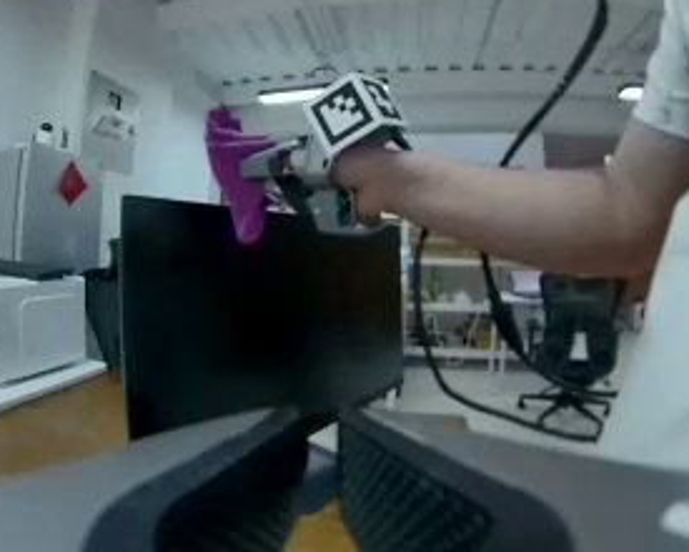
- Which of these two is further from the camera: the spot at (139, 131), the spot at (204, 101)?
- The spot at (204, 101), it's more distant.
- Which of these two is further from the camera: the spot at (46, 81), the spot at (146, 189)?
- The spot at (146, 189), it's more distant.
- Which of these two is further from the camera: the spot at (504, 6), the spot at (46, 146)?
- The spot at (504, 6), it's more distant.
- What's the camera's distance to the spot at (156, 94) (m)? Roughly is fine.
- Estimated at 2.3 meters.
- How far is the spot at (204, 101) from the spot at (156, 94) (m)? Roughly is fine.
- About 1.1 meters, straight-line.
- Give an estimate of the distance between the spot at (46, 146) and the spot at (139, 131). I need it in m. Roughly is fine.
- I'd say 1.1 meters.
